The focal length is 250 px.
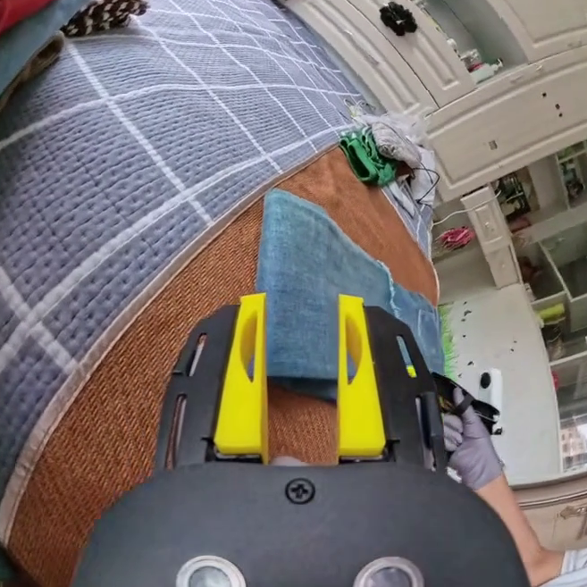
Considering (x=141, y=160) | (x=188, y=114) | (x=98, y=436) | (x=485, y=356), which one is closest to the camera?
(x=98, y=436)

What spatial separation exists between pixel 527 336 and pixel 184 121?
108.90 inches

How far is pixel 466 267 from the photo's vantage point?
2658mm

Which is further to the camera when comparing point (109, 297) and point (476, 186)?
point (476, 186)

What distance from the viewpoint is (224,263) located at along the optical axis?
35.5 centimetres

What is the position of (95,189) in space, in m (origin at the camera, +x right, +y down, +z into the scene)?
(-0.240, -0.125, 0.233)

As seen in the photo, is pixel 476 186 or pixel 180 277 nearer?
pixel 180 277

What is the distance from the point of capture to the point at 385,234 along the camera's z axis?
2.940ft

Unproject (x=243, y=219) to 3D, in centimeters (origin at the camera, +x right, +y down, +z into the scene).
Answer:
(-8.5, -12.6, 41.3)

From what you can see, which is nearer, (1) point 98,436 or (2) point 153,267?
(1) point 98,436

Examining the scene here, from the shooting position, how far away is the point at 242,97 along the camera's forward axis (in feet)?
1.79

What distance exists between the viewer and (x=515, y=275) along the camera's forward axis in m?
1.99

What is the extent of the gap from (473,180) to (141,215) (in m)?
2.26

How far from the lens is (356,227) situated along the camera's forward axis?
0.74m

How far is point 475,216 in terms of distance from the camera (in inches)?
68.67

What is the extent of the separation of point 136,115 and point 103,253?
250 millimetres

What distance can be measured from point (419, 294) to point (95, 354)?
98.0cm

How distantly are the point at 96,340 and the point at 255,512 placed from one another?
9.64 inches

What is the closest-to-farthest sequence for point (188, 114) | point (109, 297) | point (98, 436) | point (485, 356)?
point (98, 436)
point (109, 297)
point (188, 114)
point (485, 356)

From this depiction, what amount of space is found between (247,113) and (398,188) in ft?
3.12

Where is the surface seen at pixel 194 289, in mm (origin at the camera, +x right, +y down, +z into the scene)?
(-126, -5, 307)

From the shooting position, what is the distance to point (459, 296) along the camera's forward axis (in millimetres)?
2563

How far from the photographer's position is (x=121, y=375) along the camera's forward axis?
0.21 metres
